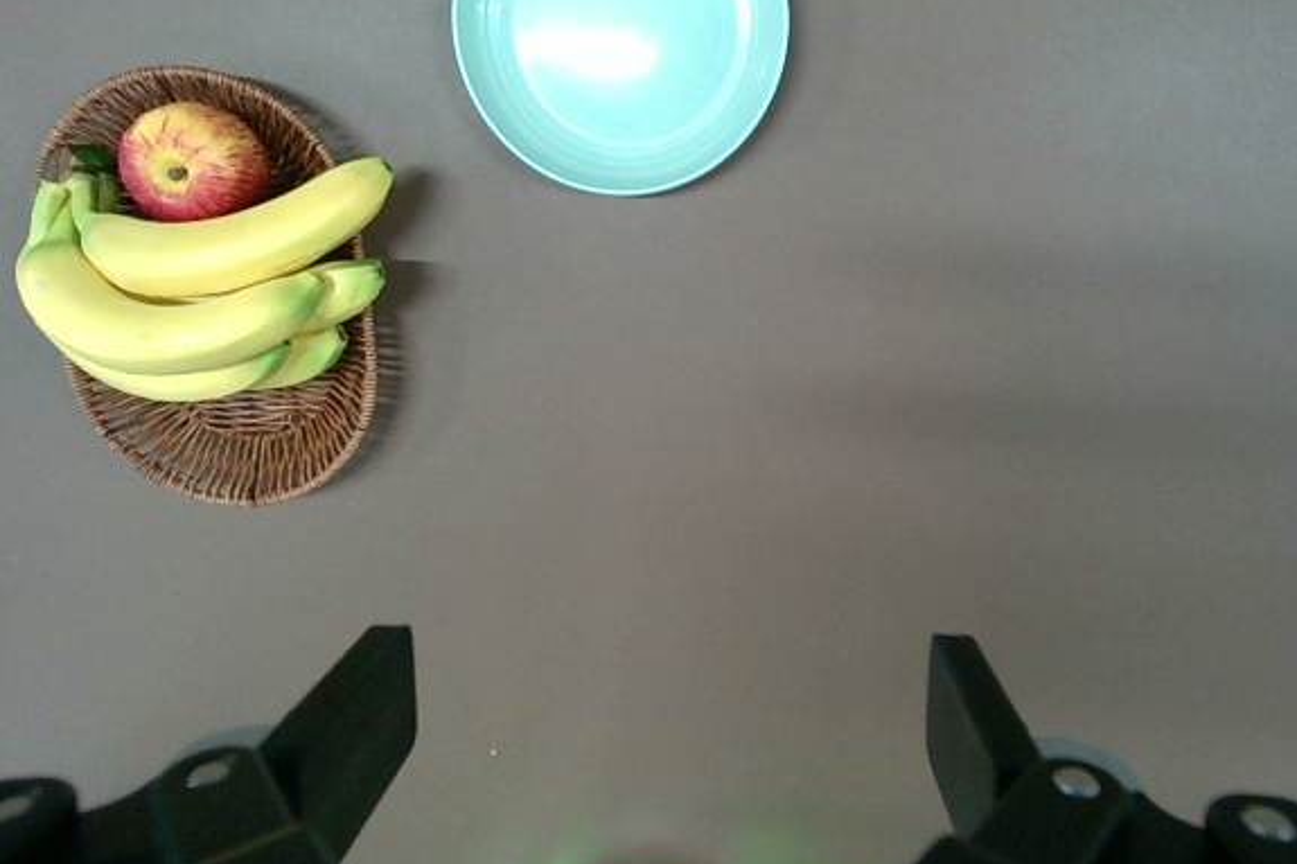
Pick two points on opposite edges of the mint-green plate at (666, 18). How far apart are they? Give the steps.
True size ≈ 19.7 cm
Edges: (452, 18), (788, 18)
Size in pixels = 788 − 452 = 336 px
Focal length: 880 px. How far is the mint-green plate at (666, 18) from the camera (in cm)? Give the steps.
Depth = focal length × true size / size in pixels = 880 × 19.7 / 336 = 51.6 cm
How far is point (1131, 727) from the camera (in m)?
0.643
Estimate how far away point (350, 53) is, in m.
0.539
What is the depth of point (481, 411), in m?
0.593
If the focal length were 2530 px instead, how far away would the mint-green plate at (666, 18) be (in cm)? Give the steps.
Depth = focal length × true size / size in pixels = 2530 × 19.7 / 336 = 148.3 cm
